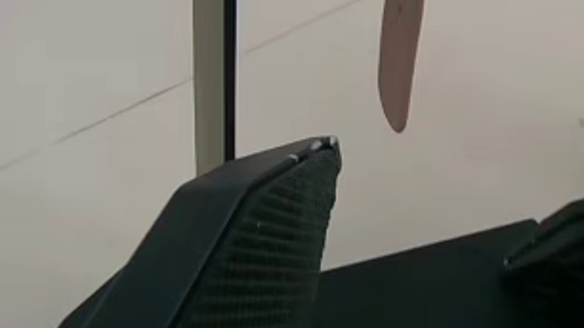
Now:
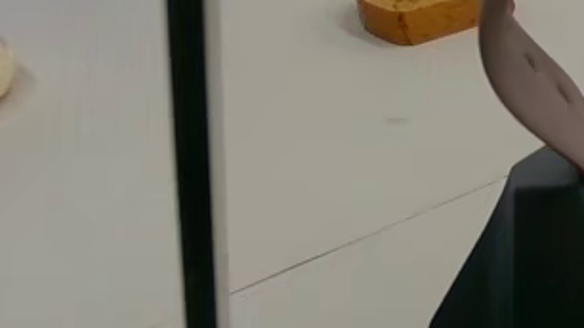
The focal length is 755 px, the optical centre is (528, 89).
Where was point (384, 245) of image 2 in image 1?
hidden
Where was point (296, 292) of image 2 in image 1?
[157, 115]
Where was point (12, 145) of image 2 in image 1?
out of view
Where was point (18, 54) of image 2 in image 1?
out of view
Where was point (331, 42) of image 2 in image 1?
out of view
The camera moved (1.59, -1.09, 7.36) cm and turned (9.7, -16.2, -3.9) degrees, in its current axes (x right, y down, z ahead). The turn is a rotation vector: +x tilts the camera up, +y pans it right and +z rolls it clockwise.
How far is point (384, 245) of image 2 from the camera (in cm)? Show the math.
Match in image 1: hidden, so can't triangulate
Estimated depth ~ 27.7 cm
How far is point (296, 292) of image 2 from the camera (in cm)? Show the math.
Match in image 1: (157, 115)
Lens distortion: small
With the camera's turn undone = (157, 115) rotated by (-9.7, 16.2, 3.9) degrees = (387, 221)
Shift in x = 387 - 296 = 91 px
Pixels from centre = 387 - 528 = -141 px
Depth = (focal length * move right - pixels from centre * move ahead) / shift = (755 * 1.59 - (-141) * 7.36) / 91 = (1200.45 - (-1037.76)) / 91 = 2238.21 / 91 = 24.6 cm
